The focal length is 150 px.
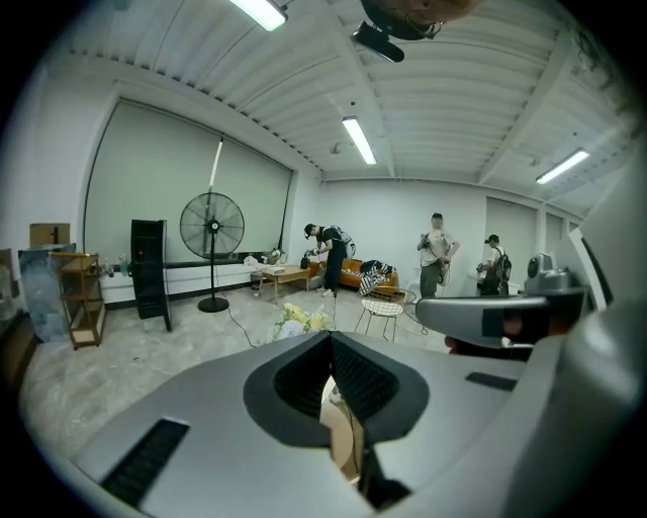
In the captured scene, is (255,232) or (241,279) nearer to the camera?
(241,279)

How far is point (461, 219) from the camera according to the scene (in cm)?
251.9

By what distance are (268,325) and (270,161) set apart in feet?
9.698

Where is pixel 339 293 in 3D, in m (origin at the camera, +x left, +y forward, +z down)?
(-0.258, 2.902, 0.684)

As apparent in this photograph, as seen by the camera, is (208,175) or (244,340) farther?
(208,175)

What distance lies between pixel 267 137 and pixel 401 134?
224.1 cm

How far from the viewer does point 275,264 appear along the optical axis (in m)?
2.654

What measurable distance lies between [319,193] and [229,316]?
11.626 ft

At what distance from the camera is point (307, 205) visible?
142.25 inches

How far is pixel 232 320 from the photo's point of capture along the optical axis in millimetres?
1475

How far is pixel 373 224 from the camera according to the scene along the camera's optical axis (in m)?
3.411

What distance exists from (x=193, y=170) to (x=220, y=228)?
1.064 m

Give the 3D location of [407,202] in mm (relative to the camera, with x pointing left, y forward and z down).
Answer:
(-1812, 3031, -1235)

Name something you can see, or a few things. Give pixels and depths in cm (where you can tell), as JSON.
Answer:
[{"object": "table", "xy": [345, 434]}, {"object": "fan", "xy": [212, 227], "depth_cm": 149.3}]

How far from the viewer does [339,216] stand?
378.9 centimetres

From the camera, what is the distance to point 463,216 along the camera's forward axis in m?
2.493

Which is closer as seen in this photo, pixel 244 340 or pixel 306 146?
pixel 244 340

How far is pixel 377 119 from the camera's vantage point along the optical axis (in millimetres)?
1481
